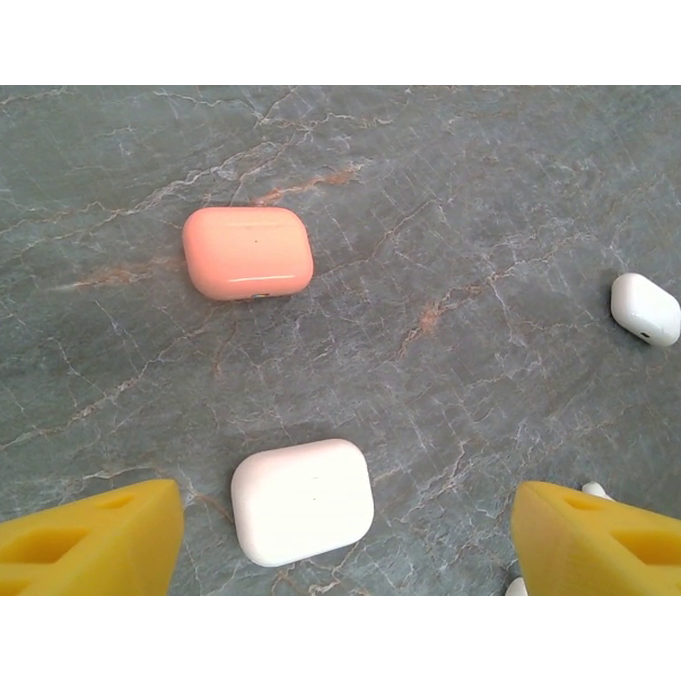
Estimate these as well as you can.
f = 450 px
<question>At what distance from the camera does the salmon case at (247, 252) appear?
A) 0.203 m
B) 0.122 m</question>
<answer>A</answer>
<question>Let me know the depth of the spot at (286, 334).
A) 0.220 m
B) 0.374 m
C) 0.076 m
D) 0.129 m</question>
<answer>A</answer>
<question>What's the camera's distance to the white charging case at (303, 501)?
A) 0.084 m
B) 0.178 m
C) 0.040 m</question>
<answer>B</answer>
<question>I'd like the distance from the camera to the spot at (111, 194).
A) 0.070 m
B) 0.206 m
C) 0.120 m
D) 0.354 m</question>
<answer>B</answer>
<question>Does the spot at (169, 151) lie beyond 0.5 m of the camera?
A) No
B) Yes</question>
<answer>A</answer>
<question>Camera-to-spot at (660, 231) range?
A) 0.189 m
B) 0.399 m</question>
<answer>B</answer>
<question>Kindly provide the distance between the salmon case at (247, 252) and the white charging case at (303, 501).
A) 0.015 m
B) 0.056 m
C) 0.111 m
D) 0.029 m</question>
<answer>C</answer>
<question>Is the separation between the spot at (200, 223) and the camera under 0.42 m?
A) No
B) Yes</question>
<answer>B</answer>
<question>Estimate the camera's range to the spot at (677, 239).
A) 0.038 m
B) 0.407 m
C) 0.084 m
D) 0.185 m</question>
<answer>B</answer>
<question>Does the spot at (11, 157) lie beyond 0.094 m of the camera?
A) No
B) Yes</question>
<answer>B</answer>
